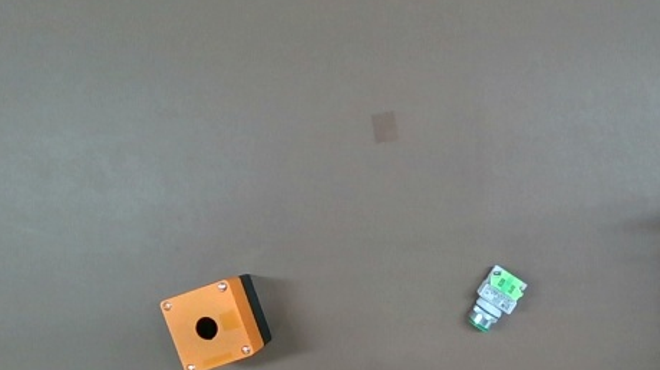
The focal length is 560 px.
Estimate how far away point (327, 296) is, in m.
0.586
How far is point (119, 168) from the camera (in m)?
0.582
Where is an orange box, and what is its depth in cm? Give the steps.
Location: (217, 324)
Endpoints: (204, 286), (229, 362)
Size in the image = √((229 - 204)² + (362 - 286)²) = 80 px
Actual size ≈ 7.6 cm
Depth = focal length · actual size / size in the image = 560 · 7.6 / 80 = 53.2 cm
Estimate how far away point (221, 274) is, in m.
0.589
